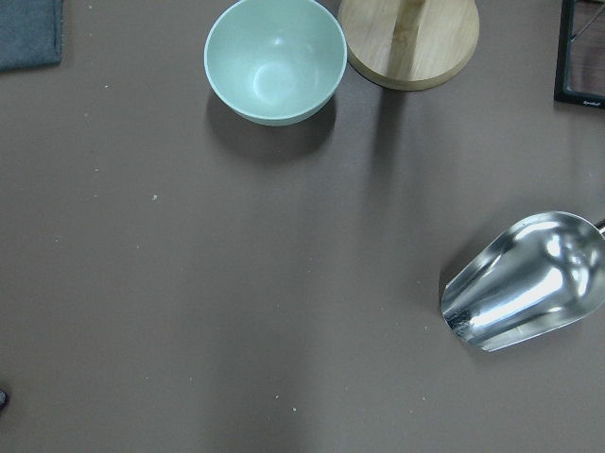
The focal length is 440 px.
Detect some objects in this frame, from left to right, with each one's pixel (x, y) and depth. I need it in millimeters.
blue cloth: [30, 30]; 479 mm
light green bowl: [273, 62]; 458 mm
round wooden lid: [395, 44]; 458 mm
metal scoop: [545, 273]; 393 mm
black framed object: [580, 64]; 452 mm

